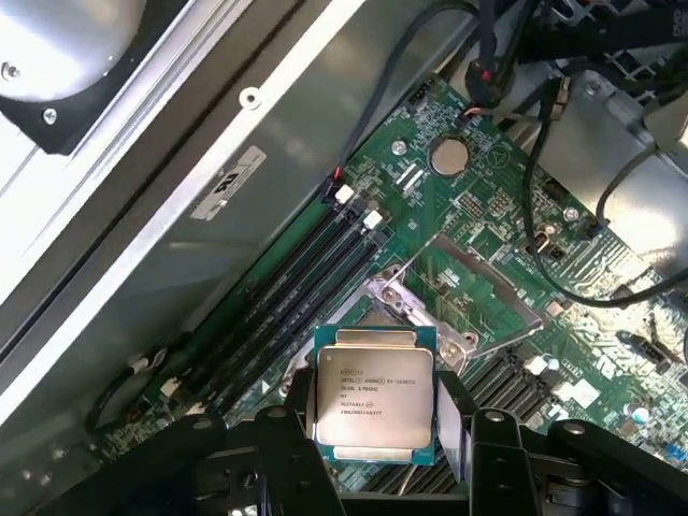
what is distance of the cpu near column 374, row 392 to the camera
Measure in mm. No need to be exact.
141
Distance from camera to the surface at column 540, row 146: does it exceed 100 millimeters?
Yes
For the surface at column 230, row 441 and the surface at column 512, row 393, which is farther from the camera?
surface at column 512, row 393
